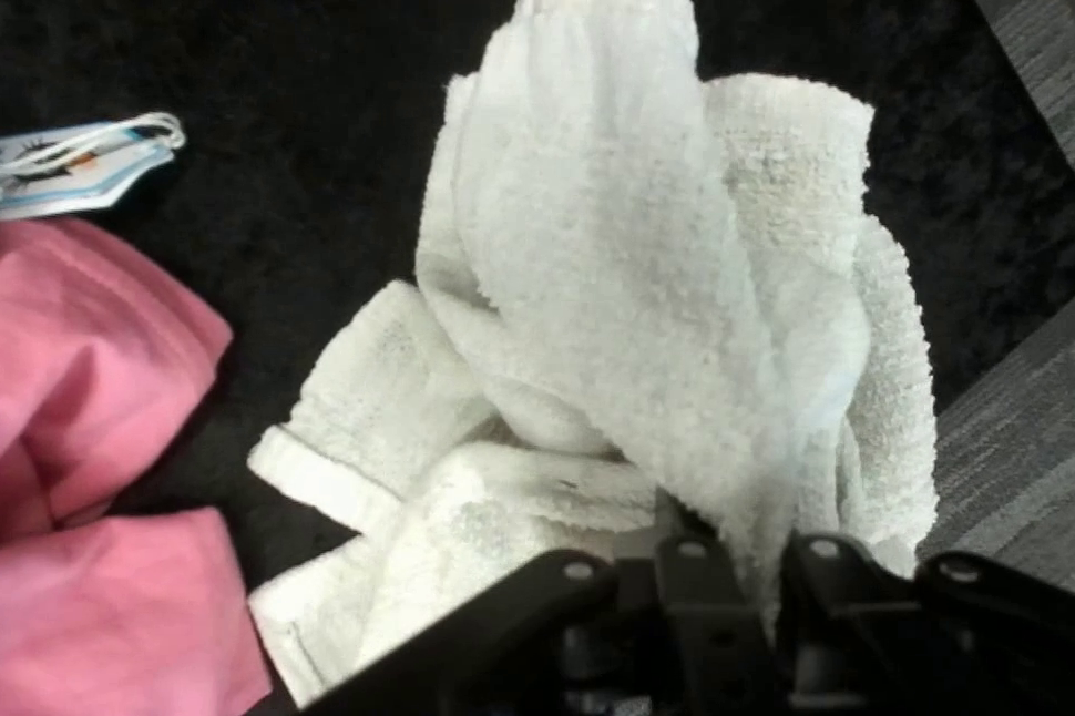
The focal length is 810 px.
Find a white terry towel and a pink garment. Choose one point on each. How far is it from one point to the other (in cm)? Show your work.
White terry towel: pixel (672, 334), depth: about 14.7 cm
Pink garment: pixel (60, 668), depth: about 18.7 cm
Gap across the image: about 15.4 cm
Depth gap = 18.7 - 14.7 = 4.0 cm
Straight-line distance = sqrt(gap across the image^2 + depth gap^2) = sqrt(15.4^2 + 4.0^2) = 15.9 cm
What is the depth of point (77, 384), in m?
0.181
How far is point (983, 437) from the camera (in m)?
1.285
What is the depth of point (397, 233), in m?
0.223
